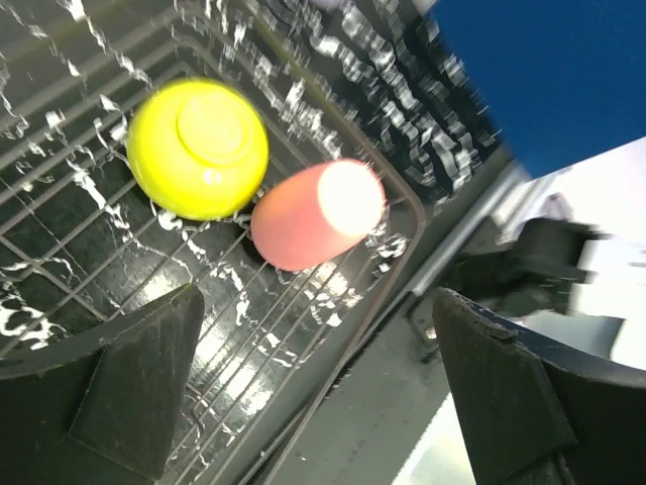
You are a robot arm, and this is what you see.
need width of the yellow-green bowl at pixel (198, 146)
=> 4.0 inches
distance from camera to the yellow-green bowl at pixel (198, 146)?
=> 10.6 inches
